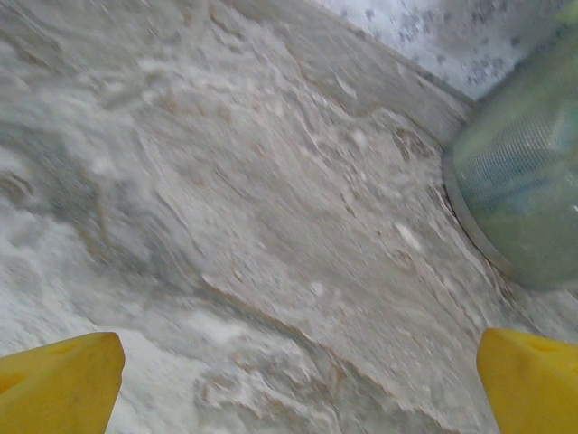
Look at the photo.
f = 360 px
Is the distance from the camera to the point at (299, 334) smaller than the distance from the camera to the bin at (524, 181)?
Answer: Yes.
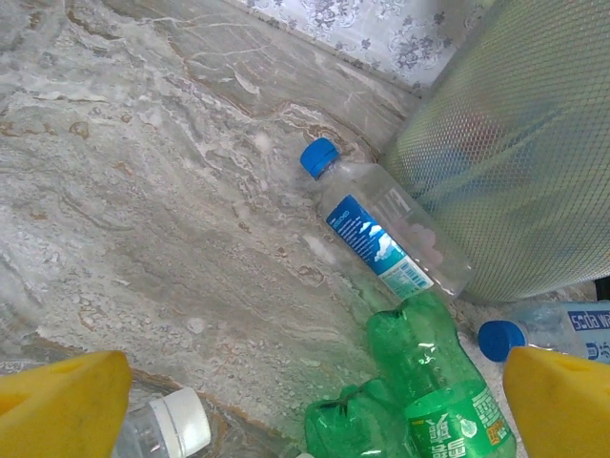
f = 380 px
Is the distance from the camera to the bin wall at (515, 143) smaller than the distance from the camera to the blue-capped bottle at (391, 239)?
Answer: Yes.
